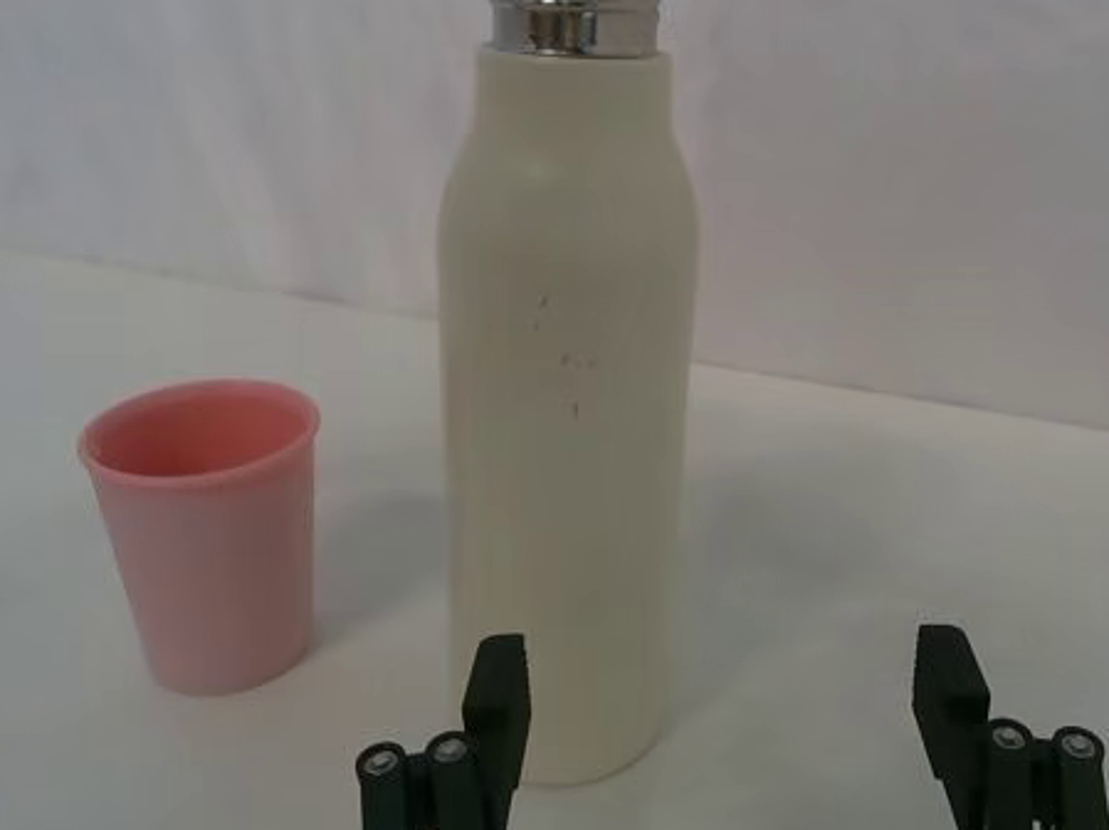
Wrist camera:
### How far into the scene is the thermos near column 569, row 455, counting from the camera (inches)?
9.5 in

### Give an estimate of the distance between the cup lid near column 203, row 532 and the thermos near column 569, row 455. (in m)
0.118 m

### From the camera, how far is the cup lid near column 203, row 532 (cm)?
27.7 cm

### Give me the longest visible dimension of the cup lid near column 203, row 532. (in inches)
4.0 in

